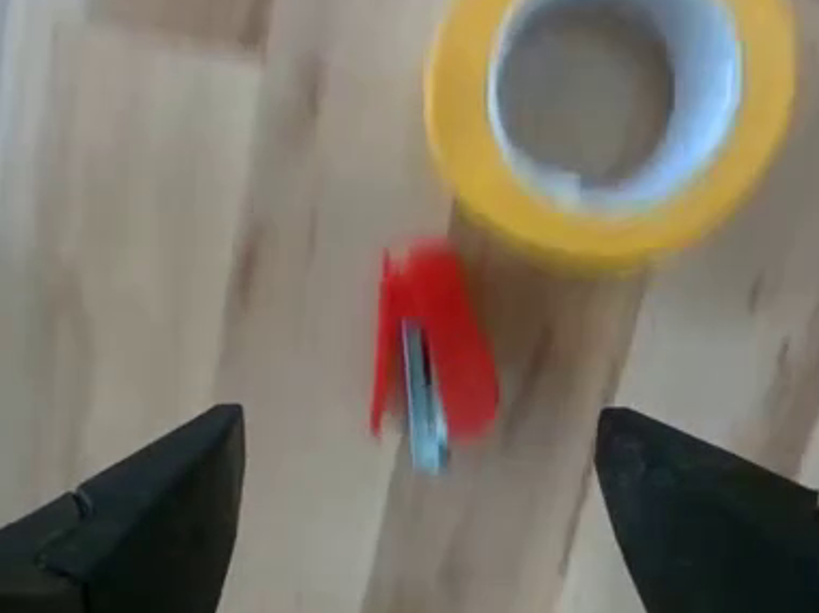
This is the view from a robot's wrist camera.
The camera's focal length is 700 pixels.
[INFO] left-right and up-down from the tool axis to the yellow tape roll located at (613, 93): 41 millimetres to the right, 53 millimetres up
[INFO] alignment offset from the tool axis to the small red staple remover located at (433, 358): 4 millimetres to the right, 3 millimetres up
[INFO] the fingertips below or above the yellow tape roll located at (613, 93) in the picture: below
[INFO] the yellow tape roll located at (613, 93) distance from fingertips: 85 millimetres
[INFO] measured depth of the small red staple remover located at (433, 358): 140 millimetres
